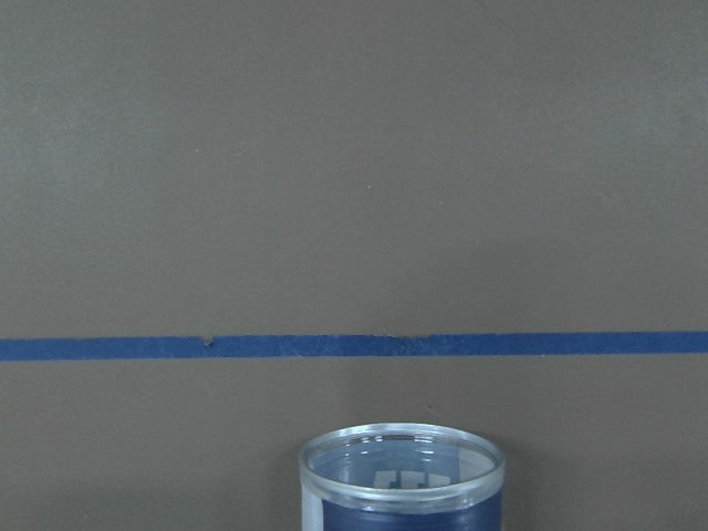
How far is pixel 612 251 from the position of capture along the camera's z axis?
0.24m

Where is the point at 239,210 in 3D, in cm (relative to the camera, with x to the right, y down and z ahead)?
(-5.2, -2.6, 23.4)

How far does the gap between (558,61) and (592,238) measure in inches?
3.31

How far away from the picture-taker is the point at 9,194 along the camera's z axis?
0.762 ft

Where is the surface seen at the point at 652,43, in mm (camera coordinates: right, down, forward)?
(140, -105, 240)

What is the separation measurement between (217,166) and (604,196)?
17.9 cm

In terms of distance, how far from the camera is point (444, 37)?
0.782ft

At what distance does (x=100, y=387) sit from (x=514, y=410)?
18.8 cm

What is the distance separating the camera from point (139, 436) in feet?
0.76

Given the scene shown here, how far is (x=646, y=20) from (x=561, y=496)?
0.23 metres

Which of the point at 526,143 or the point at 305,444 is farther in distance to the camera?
the point at 526,143

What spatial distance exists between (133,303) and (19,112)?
4.02 inches

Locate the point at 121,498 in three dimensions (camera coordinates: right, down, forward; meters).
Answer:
(-0.104, 0.104, 0.230)

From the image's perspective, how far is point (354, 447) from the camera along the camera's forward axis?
225 millimetres

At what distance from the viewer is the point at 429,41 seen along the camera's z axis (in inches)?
9.38

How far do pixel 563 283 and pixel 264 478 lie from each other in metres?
0.16

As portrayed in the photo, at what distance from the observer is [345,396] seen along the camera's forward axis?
233mm

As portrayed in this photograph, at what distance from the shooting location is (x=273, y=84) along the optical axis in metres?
0.24

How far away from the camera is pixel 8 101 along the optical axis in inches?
9.19

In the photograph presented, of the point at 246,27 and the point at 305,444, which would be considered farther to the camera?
the point at 246,27
